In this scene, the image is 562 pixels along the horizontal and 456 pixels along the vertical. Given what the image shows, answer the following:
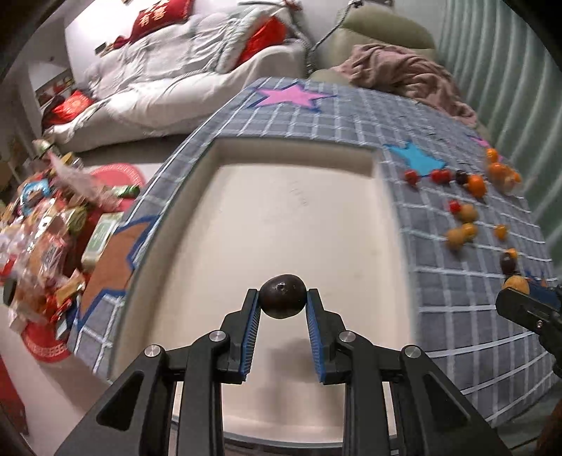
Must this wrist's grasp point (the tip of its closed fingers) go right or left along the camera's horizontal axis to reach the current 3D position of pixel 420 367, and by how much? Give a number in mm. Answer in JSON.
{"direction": "right", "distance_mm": 48}

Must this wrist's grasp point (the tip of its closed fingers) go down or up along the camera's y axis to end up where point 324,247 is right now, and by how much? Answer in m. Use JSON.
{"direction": "up", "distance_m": 0.028}

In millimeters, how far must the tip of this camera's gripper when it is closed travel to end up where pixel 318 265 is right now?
60

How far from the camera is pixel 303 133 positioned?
0.313 m

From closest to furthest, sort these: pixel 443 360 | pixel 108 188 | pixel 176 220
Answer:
pixel 443 360, pixel 176 220, pixel 108 188

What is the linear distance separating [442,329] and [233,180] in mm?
271

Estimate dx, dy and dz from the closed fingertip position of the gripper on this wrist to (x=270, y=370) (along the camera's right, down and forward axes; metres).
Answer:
(-0.009, 0.058, 0.003)

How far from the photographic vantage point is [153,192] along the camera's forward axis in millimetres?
230

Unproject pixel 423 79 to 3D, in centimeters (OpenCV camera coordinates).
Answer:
(62.3, -71.7, 61.1)

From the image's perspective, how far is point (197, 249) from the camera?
189 mm

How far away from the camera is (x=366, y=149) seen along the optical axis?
0.758 feet

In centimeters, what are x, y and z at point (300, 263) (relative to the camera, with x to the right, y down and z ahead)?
(1.5, 2.0, 18.2)

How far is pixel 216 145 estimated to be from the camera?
0.253 meters

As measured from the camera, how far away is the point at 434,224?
0.211m

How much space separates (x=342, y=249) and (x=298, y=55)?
0.988 m

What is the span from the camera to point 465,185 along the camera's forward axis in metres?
0.255

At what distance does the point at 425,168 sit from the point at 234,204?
0.953ft

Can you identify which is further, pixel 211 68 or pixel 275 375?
pixel 211 68

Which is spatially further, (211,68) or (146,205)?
(211,68)

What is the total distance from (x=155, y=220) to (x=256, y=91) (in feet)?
1.371

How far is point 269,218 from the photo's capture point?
21.0 cm

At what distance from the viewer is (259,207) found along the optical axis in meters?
0.218

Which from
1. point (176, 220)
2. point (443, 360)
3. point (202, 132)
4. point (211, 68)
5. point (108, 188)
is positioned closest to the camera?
point (443, 360)

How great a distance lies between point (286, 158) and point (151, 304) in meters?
0.221

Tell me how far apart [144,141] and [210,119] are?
56.32 inches

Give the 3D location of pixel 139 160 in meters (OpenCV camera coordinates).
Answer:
(-1.006, -0.558, 1.194)
